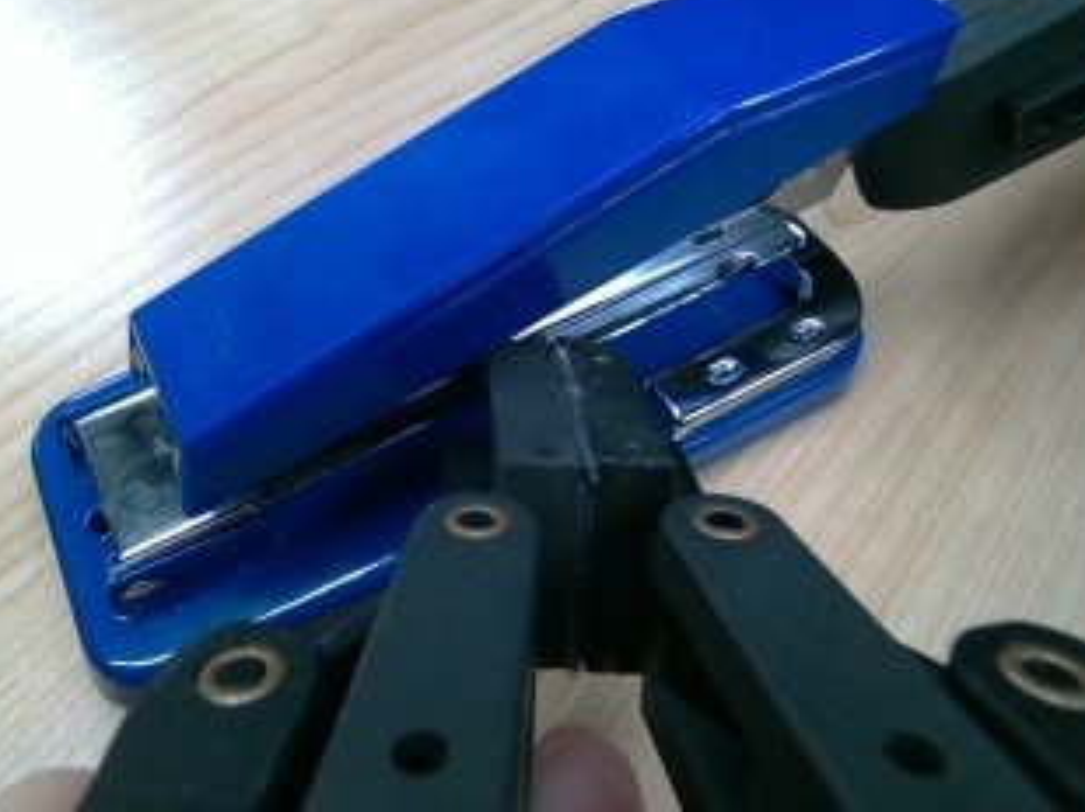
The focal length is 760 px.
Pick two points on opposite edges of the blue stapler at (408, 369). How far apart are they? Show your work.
Real span ≈ 14.9 cm
Endpoints: (56, 551), (1014, 57)
Apparent span = sqrt((1014 - 56)^2 + (551 - 57)^2) = 1078 px
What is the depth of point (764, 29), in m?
0.094
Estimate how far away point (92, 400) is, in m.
0.108
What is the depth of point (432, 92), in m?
0.180
